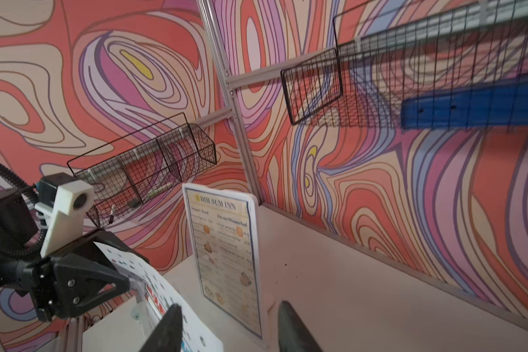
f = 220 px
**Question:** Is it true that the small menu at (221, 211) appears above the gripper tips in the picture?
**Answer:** yes

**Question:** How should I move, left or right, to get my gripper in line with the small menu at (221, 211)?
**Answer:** left

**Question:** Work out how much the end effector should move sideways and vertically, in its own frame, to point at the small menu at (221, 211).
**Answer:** 1.0 inches to the left / 6.2 inches down

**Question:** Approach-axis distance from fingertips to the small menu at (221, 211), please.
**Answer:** roughly 12.8 inches

